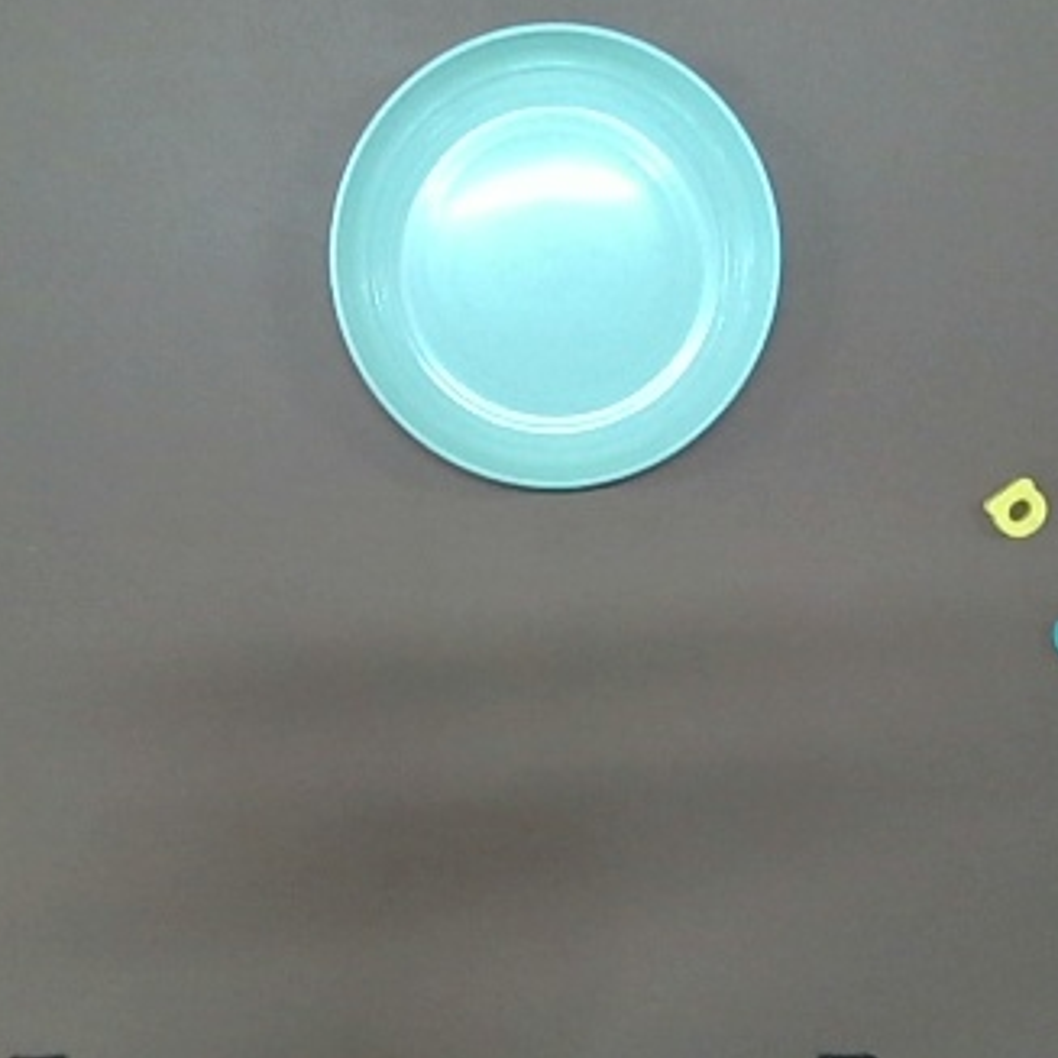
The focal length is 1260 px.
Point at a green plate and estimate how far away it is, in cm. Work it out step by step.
Location: (558, 257)
Opposite edges: (554, 27), (554, 486)
Apparent size = 486 - 27 = 459 px
True size ≈ 19.7 cm
Distance from the camera = focal length · true size / apparent size = 1260 · 19.7 / 459 = 54.1 cm
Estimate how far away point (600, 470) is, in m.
0.574
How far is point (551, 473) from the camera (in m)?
0.575
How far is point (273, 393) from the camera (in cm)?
58.3
